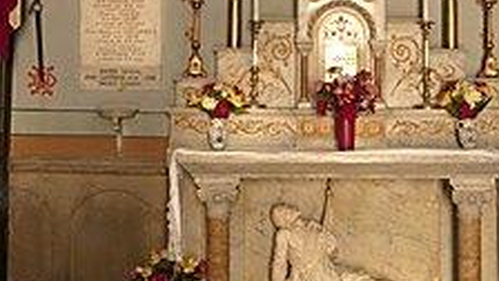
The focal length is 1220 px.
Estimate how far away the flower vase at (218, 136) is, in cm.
862.5
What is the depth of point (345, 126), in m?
8.64
